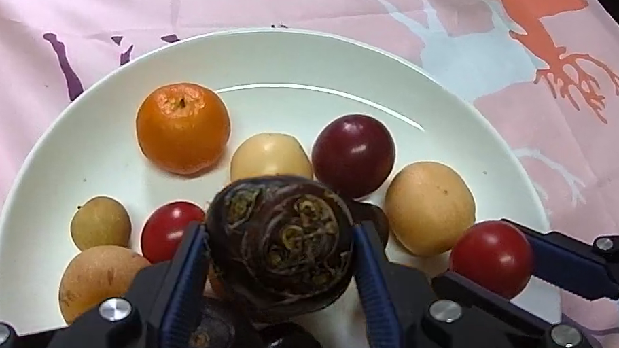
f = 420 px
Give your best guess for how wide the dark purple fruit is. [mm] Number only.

39

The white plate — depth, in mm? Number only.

213

